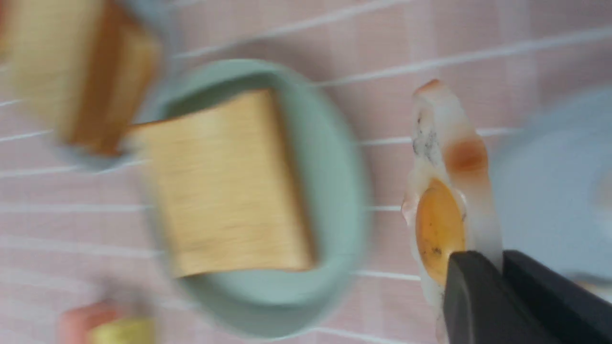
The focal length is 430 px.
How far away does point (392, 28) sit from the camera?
0.845 feet

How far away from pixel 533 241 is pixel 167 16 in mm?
302

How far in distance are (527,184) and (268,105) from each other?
148 millimetres

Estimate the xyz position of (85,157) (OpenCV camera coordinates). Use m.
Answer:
(-0.206, -0.020, 0.389)

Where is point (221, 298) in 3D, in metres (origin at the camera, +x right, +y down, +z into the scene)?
(-0.069, 0.088, 0.321)

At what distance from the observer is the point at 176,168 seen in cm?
28.5

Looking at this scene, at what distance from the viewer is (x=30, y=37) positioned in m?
0.34

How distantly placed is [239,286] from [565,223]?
8.56 inches

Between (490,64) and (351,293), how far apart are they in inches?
6.19

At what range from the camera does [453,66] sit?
0.24 meters

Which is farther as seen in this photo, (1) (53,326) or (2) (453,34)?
(1) (53,326)

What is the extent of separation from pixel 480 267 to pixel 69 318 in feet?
1.32

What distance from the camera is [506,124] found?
22.6 centimetres

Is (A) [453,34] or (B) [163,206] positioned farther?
(B) [163,206]

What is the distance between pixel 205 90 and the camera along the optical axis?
0.32 metres

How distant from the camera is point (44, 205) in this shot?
47.5 centimetres

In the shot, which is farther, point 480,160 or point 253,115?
point 253,115

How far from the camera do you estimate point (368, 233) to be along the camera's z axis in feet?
0.88

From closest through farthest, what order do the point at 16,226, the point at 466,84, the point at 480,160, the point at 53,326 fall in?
1. the point at 480,160
2. the point at 466,84
3. the point at 53,326
4. the point at 16,226

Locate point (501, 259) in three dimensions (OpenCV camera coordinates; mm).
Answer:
(45, 19, 105)

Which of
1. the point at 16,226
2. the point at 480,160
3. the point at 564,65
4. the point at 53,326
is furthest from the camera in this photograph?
the point at 16,226

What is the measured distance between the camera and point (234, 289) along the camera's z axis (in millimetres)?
324

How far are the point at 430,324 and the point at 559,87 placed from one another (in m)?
0.14
